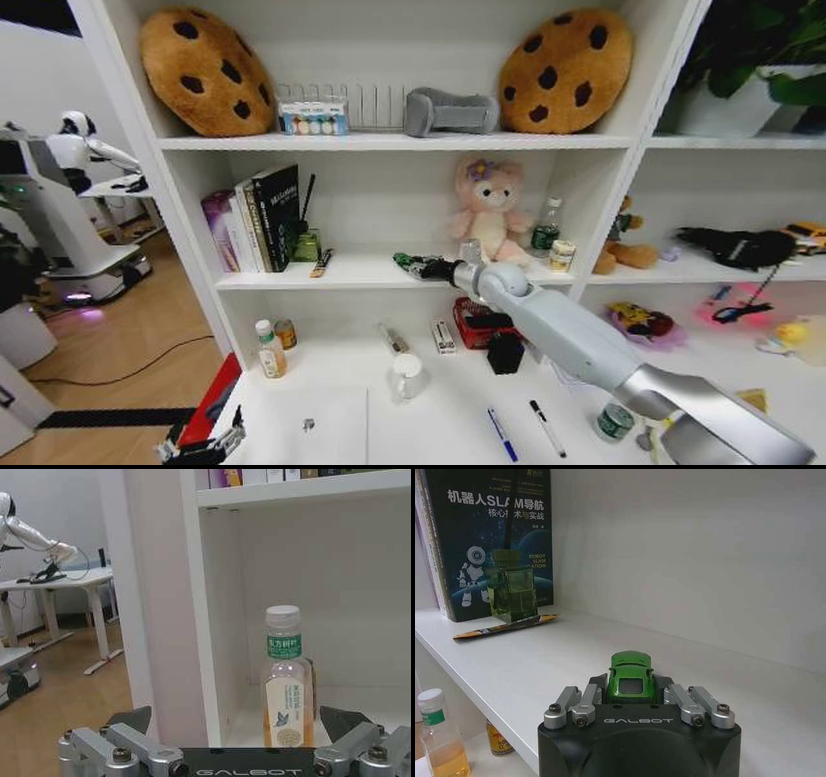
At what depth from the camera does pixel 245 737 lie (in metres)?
0.554

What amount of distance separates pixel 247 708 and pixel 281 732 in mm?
189

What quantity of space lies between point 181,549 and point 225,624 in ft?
0.757

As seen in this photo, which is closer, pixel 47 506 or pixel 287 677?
pixel 287 677

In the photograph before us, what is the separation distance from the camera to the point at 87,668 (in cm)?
311.3

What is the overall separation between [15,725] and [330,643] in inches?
86.65

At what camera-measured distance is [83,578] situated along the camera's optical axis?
3.186m

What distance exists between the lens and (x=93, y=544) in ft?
17.402

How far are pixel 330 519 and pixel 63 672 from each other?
2884mm

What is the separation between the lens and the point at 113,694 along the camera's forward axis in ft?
8.486

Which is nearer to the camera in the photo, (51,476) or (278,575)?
(278,575)

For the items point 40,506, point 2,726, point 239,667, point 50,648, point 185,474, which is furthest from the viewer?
point 40,506

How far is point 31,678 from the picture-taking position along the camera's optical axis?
2788 millimetres

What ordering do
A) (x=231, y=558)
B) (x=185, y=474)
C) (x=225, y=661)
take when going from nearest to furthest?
(x=185, y=474) < (x=225, y=661) < (x=231, y=558)

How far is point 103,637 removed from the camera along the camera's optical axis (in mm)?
3154

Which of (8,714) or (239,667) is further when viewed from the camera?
(8,714)

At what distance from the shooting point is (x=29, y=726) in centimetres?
227.6

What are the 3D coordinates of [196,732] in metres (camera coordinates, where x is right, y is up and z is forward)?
(-0.018, -0.232, 0.813)

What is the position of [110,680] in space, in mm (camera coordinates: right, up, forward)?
(-702, -426, 2844)

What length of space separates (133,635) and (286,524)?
36.8 cm

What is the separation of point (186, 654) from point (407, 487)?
49.3cm

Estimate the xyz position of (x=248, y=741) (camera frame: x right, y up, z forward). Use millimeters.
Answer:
(63, -169, 541)

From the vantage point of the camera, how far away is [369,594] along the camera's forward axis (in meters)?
0.636
